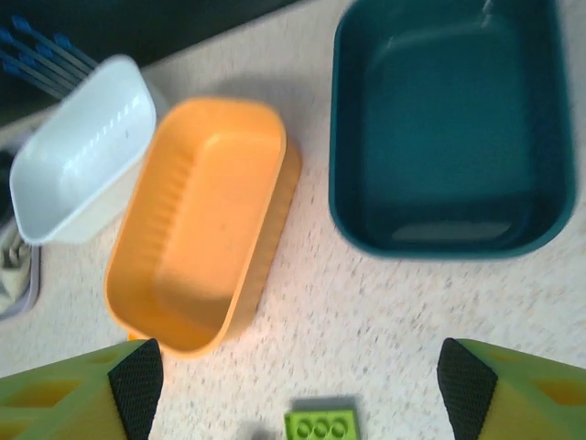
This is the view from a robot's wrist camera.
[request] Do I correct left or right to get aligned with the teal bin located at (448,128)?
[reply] right
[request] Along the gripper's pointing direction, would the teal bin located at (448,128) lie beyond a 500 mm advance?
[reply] No
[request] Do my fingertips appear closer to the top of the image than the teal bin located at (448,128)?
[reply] No
